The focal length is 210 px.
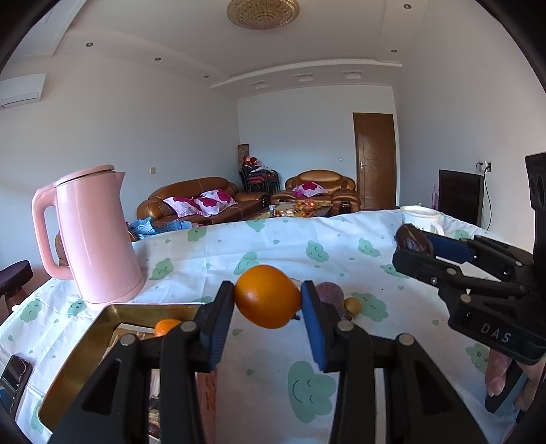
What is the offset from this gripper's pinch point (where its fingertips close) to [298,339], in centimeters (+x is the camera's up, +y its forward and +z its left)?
(-8.4, 8.0, -3.5)

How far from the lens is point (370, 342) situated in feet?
0.210

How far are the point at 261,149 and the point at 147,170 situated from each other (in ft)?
8.858

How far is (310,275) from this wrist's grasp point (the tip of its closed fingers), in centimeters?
22.7

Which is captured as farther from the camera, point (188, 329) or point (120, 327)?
point (120, 327)

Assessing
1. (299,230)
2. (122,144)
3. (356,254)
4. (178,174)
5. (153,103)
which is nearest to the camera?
(356,254)

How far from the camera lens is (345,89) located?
134.00 inches

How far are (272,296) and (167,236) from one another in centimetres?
39.4

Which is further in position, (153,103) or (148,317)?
(153,103)

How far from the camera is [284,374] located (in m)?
0.166

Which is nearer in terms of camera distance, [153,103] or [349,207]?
[153,103]

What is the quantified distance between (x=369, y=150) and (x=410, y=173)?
3.340 feet

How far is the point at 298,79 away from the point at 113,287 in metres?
4.487

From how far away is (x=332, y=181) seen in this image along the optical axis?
11.978ft

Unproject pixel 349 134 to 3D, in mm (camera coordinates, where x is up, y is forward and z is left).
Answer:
(2042, 3700, -1691)

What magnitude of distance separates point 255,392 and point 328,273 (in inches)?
9.27

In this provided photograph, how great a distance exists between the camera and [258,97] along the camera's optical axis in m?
4.075

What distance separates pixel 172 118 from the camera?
8.789 feet

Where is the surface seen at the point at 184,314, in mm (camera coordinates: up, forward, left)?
(-93, 215, 95)

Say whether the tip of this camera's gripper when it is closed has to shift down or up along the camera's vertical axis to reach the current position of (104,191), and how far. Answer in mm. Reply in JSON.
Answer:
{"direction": "up", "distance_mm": 101}

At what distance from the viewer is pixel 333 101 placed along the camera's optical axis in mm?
3592

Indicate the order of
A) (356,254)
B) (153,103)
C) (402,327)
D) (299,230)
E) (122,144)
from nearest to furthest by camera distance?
(402,327) < (356,254) < (299,230) < (122,144) < (153,103)

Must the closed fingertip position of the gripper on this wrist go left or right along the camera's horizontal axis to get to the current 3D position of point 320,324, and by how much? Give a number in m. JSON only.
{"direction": "right", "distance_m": 0.023}

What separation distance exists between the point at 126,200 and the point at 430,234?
283.0 centimetres

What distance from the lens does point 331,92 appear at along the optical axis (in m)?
3.539

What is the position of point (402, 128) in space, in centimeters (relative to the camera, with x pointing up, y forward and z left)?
(203.9, 304.6, -262.8)

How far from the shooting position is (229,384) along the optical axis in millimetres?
157
